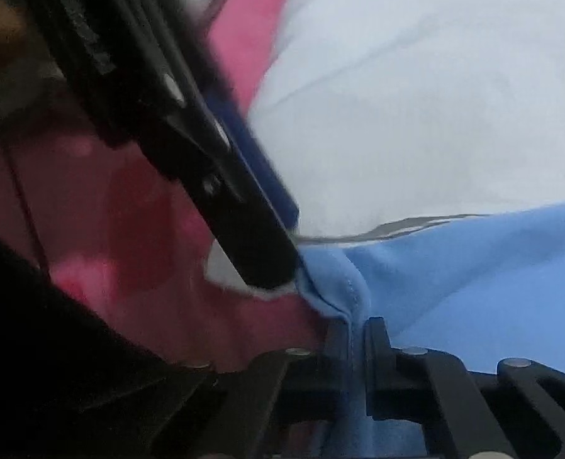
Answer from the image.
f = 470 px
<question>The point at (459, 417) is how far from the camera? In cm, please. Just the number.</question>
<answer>6.6</answer>
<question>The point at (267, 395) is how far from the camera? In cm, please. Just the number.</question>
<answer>7.9</answer>
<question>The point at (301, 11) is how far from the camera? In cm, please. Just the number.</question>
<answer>27.7</answer>
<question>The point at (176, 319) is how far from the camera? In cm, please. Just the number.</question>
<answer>18.5</answer>
